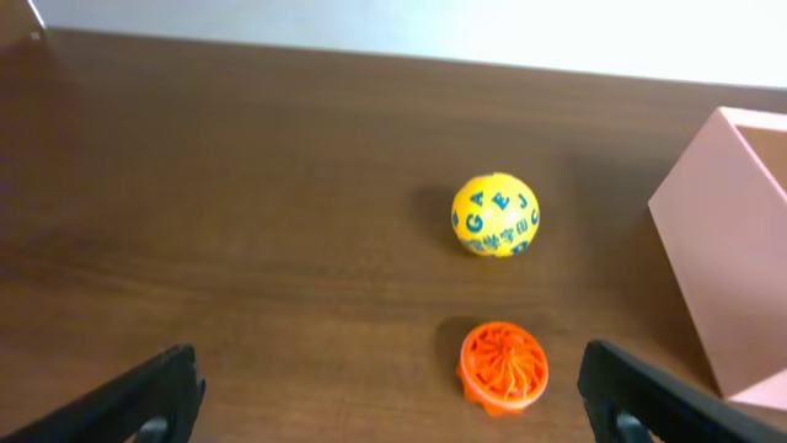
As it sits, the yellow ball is 65 mm tall.
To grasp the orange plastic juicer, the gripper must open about 51 mm.
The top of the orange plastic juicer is 24 mm above the work surface.
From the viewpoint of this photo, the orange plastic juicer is 238 mm away.
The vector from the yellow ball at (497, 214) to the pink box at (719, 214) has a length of 161 mm.
